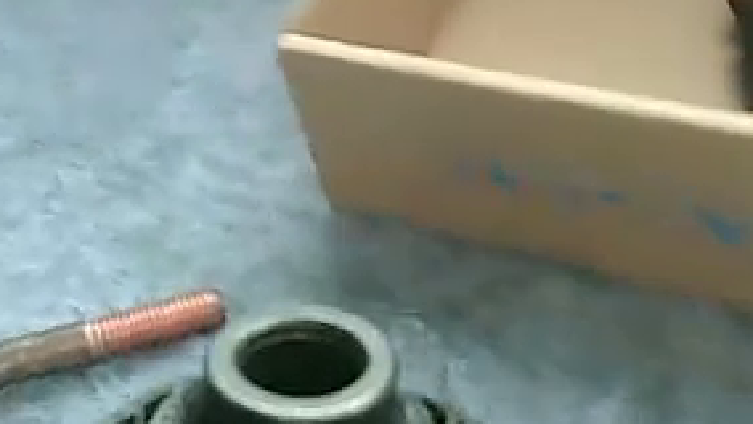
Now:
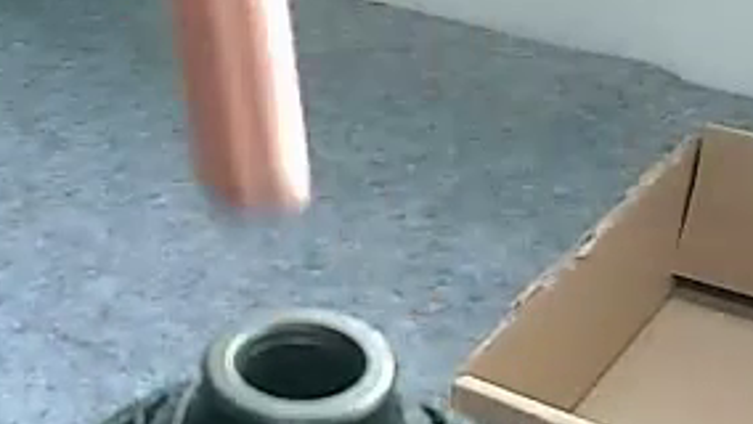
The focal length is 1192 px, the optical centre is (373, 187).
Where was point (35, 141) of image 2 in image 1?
out of view
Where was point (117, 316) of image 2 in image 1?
out of view
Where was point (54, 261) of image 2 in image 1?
out of view
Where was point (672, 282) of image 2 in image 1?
out of view
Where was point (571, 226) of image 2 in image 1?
out of view
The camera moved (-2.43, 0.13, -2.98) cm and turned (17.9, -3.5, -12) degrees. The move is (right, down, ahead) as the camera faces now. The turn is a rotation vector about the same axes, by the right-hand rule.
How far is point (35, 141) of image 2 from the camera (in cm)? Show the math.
Same point in image 1: out of view, so can't triangulate
Depth ≈ 52.0 cm
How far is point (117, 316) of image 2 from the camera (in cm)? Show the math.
Same point in image 1: out of view, so can't triangulate
Depth ≈ 39.6 cm
